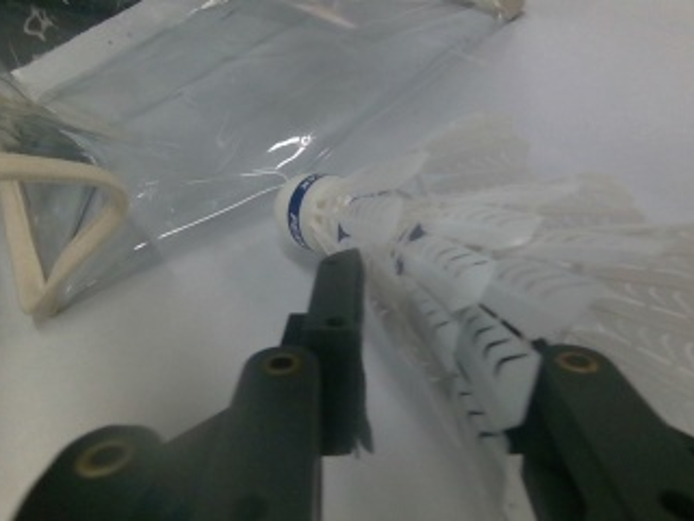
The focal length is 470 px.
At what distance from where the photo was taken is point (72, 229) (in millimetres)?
209

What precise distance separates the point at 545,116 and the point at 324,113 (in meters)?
0.093

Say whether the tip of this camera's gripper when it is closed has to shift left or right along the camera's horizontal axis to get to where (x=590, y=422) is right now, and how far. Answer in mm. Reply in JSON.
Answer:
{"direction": "right", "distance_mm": 17}

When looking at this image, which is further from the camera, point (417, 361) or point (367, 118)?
point (367, 118)

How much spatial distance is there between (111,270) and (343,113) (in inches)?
4.59

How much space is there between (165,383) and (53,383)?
48mm

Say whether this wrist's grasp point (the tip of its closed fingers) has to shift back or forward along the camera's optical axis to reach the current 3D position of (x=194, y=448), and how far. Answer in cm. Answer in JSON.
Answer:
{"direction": "back", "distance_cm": 5.6}

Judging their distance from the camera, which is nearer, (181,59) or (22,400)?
(22,400)

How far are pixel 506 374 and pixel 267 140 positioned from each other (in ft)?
0.552

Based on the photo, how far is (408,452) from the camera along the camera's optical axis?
116mm

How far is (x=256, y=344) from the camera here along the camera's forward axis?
0.492ft

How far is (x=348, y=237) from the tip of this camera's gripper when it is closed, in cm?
3.0

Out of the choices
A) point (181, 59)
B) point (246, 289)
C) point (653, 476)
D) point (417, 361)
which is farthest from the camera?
point (181, 59)

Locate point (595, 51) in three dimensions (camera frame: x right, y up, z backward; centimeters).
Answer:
(9.9, 8.3, -18.3)

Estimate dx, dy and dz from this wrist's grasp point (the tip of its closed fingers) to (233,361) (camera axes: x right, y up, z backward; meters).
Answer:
(-0.048, -0.025, -0.037)

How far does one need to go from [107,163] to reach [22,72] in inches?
7.98

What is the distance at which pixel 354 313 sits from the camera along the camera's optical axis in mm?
79

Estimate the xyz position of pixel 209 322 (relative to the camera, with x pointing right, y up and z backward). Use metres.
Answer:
(-0.047, -0.021, -0.162)

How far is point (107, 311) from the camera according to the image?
0.594 feet

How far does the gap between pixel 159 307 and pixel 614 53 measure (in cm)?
19.8

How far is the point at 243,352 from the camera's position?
0.150 m

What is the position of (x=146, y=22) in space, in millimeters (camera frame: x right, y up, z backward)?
(-146, 173, -346)

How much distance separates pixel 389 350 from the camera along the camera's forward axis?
12.0 cm

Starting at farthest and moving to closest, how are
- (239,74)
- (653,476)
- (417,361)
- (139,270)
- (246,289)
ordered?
1. (239,74)
2. (139,270)
3. (246,289)
4. (417,361)
5. (653,476)

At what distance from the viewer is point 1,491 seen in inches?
5.88

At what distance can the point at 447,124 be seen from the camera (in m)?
0.183
